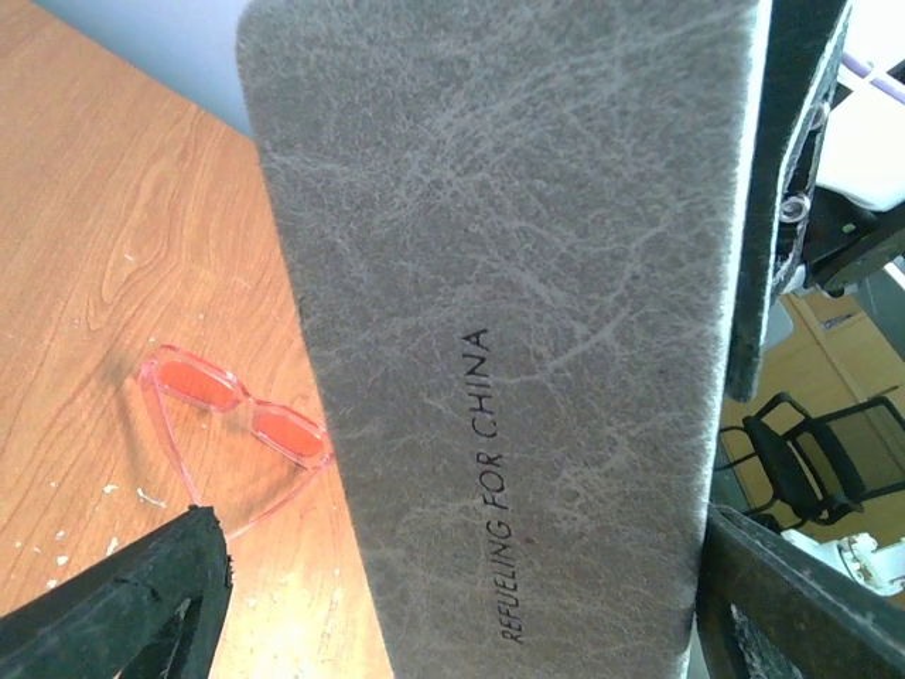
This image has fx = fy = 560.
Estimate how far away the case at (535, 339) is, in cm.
8.3
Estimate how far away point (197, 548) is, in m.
0.089
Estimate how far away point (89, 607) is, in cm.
6.4
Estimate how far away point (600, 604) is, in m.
0.095
